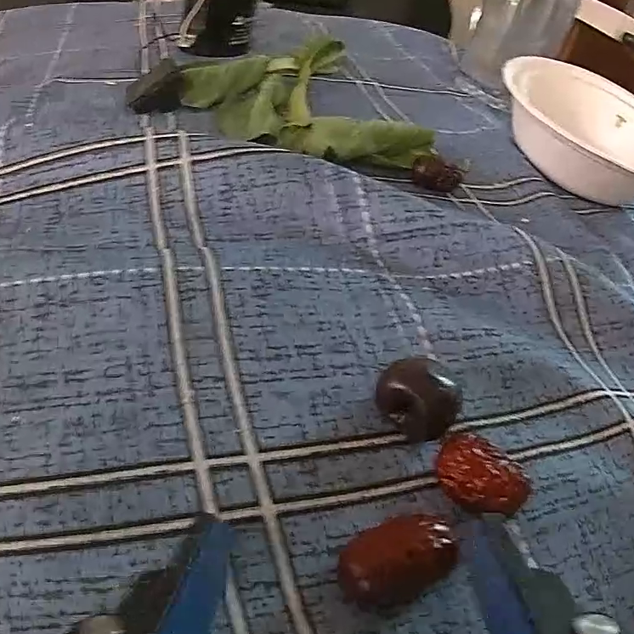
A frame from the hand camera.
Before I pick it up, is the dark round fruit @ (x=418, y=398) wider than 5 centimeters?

Nope.

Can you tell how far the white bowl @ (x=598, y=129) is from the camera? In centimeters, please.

33.7

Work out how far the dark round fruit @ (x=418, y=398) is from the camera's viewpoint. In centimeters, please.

14.6

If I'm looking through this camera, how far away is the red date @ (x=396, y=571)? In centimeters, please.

11.6

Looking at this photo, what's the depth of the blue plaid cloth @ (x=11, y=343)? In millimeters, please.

136

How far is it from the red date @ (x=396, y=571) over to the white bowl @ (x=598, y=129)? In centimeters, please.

37.6

